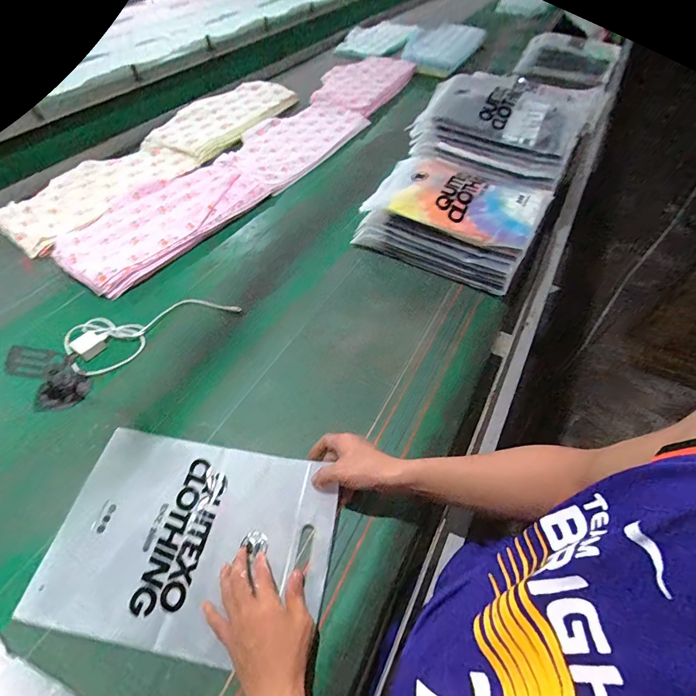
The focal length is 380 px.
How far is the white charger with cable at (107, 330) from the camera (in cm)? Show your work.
Edge pixels: (73, 372), (234, 305)
Physical size ≈ 33.3 cm
Size in pixels = √((234 - 73)² + (372 - 305)²) = 174 px
Distance from the camera = focal length × physical size / size in pixels = 380 × 33.3 / 174 = 72.7 cm
